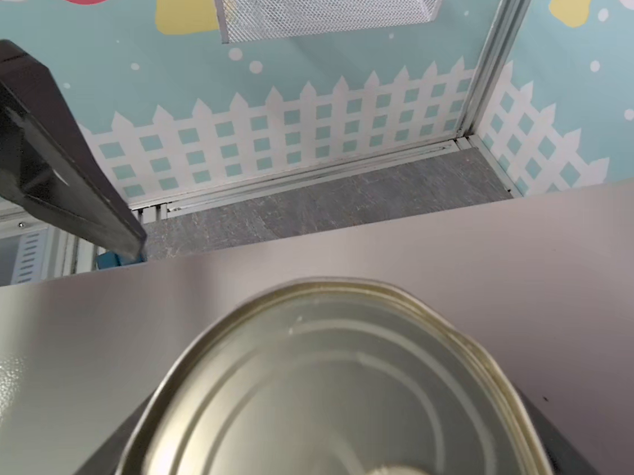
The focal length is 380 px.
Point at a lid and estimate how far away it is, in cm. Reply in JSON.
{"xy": [329, 404], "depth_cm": 6.9}
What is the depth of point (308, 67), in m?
0.626
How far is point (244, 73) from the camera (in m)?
0.594
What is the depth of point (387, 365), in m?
0.072
